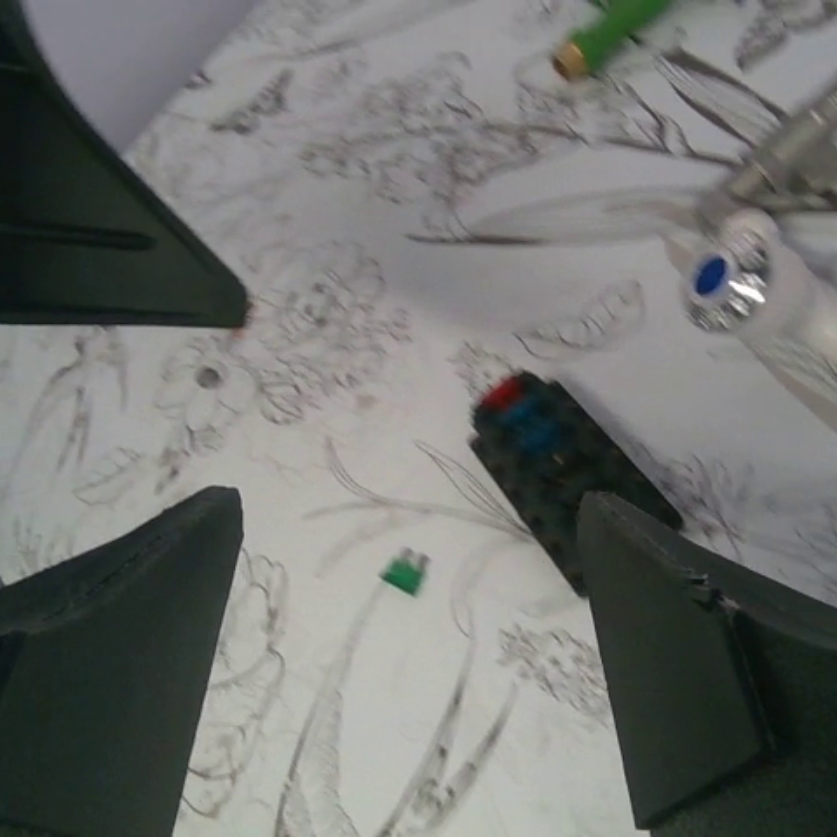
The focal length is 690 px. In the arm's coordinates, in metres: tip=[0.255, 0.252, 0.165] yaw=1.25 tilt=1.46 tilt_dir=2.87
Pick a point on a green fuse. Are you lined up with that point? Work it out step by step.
Green fuse: pixel (593, 44)
Spot straight below the gripper: (568, 666)
Gap right in the image: about 0.066 m
Gap up in the image: about 0.354 m
Image right, in the arm's axes = (cos(yaw), sin(yaw)) = (cos(1.25), sin(1.25)) = (0.315, 0.949)
Image up, in the arm's axes = (-sin(yaw), cos(yaw)) = (-0.949, 0.315)
Move = gap right * image right + gap up * image up = 0.066 * (0.315, 0.949) + 0.354 * (-0.949, 0.315) = (-0.315, 0.174) m
Goal = tip + move = (0.255, 0.252) + (-0.315, 0.174) = (-0.060, 0.426) m
Distance to move = sqrt((-0.315)^2 + 0.174^2) = 0.360 m
Lined up (within 0.02 m)? 0.360 >= 0.02, so no
